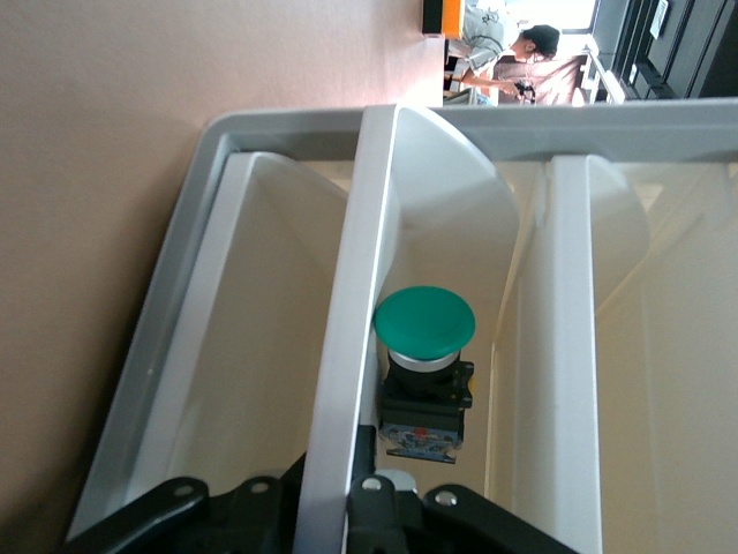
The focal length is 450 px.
Along the camera's viewing axis, the drawer at pixel (345, 345) is 0.125 meters out.
Looking at the surface at (243, 97) and the surface at (114, 106), what sits nearer the lens is the surface at (114, 106).
Judging by eye, the surface at (587, 443) is 0.129 meters from the camera.
